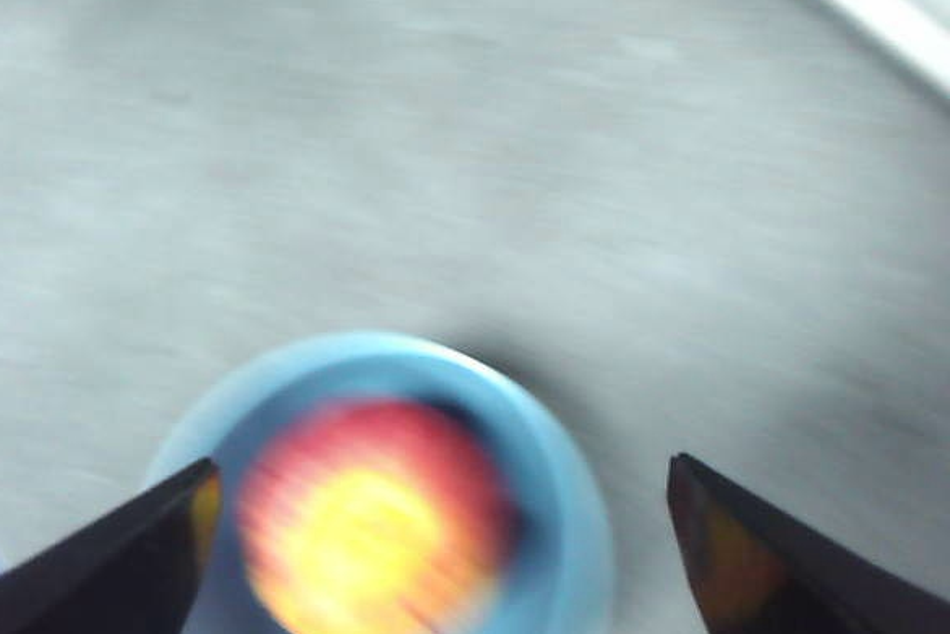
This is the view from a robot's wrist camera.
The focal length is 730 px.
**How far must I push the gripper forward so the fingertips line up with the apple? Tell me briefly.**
The apple: 0.054 m.

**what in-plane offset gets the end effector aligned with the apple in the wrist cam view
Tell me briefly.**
Shift it 0.019 m to the left and 0.046 m down.

